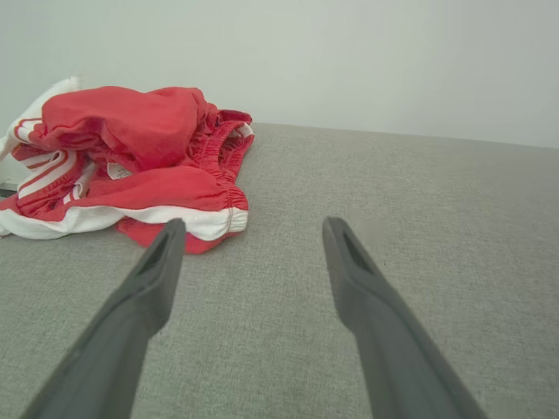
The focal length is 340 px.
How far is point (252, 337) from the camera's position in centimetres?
20.4

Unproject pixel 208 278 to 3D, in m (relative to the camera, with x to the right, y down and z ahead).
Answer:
(-0.051, 0.050, 0.238)

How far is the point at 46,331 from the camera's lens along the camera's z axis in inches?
7.93

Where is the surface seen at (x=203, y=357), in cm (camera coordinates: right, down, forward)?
(-4.4, 8.7, 19.3)

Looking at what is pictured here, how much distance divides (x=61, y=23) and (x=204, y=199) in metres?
0.657

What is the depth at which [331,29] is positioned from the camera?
58.8cm

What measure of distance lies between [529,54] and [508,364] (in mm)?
573

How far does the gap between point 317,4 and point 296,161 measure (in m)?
0.346

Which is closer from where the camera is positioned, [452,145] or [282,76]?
[452,145]

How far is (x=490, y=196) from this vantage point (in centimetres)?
32.3

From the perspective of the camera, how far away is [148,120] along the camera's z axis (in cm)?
28.2

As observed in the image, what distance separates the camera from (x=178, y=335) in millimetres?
203

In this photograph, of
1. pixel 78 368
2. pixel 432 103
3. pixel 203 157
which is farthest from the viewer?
pixel 432 103

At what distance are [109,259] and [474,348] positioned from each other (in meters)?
0.253

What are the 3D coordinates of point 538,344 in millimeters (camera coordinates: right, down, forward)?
(150, 78, 201)

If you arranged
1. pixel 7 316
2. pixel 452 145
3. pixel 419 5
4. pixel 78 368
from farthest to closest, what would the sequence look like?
pixel 419 5 → pixel 452 145 → pixel 7 316 → pixel 78 368

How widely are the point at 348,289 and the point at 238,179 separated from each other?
27.8 centimetres

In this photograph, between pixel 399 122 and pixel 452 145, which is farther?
pixel 399 122

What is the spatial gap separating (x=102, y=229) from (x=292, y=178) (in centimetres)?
18.6

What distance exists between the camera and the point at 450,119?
2.091 ft

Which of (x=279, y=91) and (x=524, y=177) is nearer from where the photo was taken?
(x=524, y=177)

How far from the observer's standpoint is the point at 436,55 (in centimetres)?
58.7

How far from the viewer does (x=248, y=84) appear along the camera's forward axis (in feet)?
2.147
